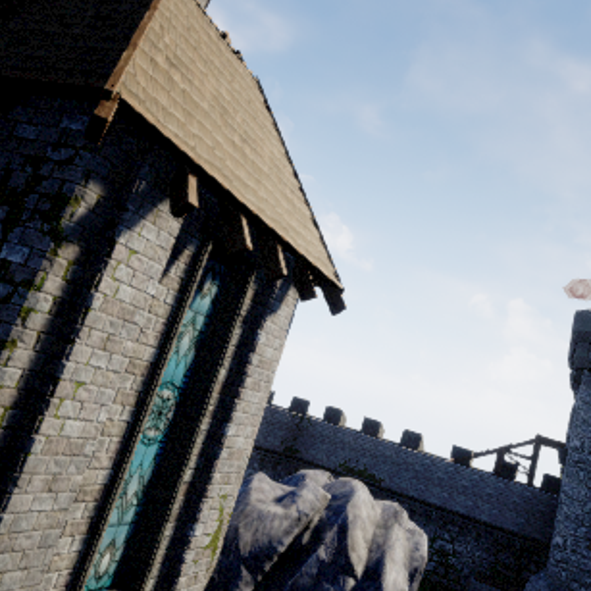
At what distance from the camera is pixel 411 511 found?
38.6m

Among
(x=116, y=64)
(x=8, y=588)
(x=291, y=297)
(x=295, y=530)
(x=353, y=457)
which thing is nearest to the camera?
(x=116, y=64)

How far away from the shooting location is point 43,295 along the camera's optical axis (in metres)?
6.40

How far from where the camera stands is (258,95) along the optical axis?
37.3 feet

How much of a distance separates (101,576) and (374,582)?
5.57 m

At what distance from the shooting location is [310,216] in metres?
11.9

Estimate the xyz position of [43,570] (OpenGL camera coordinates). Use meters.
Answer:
(-2.59, -2.83, -7.11)

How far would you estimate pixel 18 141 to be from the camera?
689 cm

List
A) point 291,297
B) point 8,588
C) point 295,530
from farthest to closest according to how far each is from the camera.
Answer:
point 295,530
point 291,297
point 8,588

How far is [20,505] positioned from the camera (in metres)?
6.58

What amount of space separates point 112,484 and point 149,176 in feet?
12.5

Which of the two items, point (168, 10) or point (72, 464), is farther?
point (168, 10)

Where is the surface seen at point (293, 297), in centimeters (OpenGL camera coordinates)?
(1, 2, -1099)

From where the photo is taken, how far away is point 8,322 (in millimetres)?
6249

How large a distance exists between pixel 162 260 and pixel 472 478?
112ft

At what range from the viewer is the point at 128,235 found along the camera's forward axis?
22.8 ft

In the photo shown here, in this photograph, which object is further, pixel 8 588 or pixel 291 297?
pixel 291 297

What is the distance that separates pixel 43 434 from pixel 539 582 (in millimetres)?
32100

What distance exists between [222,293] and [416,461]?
32.0 metres

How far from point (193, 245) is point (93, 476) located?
9.88 ft

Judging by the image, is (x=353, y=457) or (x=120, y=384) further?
(x=353, y=457)

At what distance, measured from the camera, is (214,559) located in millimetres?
11016

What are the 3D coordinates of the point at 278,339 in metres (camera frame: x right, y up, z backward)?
(-0.25, -0.71, -10.82)
